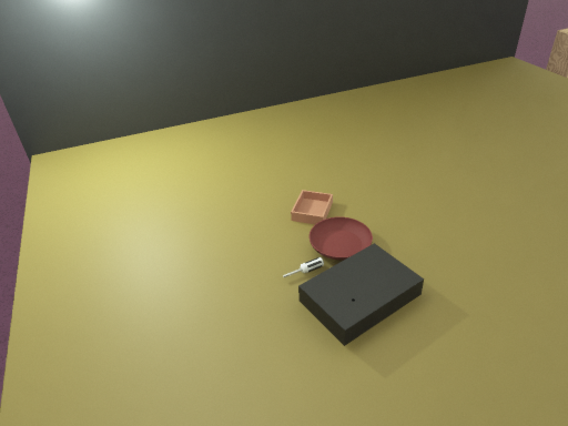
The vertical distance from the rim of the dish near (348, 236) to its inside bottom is 0.8 in.
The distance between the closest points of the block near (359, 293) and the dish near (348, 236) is 0.3 in.
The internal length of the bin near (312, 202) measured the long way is 3.1 in.
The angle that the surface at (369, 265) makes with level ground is 0 degrees.
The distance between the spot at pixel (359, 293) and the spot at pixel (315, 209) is 11.6 in.
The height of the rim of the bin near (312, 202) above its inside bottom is 0.8 in.
